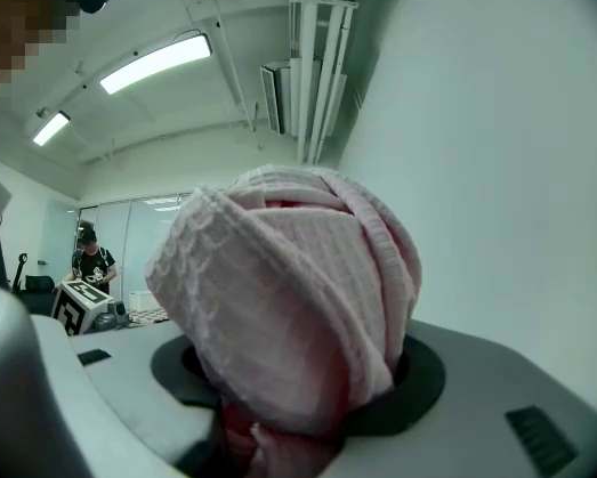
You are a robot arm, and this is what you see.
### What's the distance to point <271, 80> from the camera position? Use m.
1.23 m

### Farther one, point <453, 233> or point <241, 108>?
Point <241, 108>

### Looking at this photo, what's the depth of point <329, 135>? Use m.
2.21 m

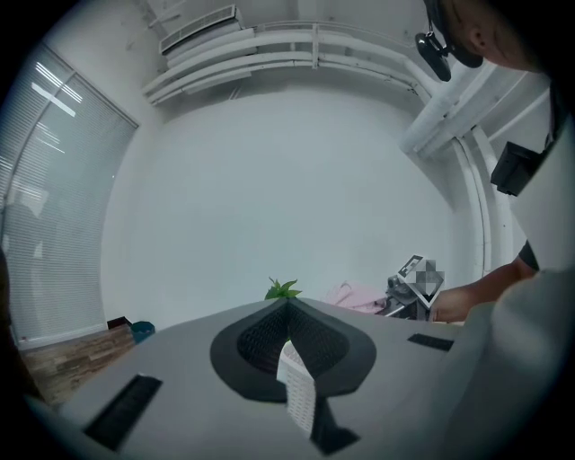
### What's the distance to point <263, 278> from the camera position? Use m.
0.78 m

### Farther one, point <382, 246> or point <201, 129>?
Point <201, 129>

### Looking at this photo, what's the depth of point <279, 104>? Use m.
0.97 m

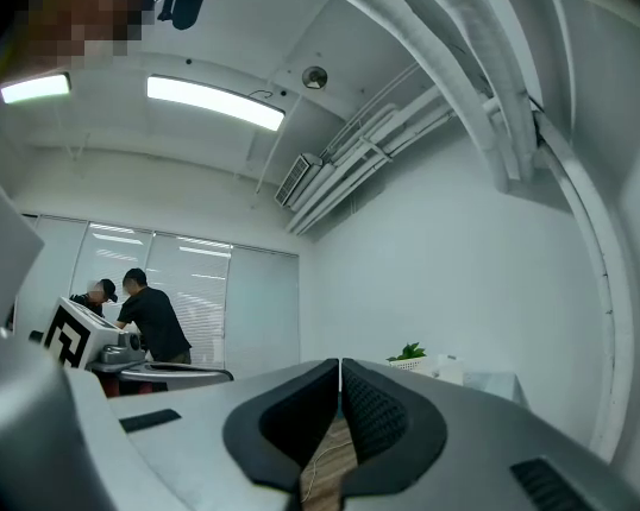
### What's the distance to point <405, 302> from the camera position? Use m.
1.49 m

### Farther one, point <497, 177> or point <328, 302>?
Point <328, 302>

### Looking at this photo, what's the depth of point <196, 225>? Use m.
2.38 m

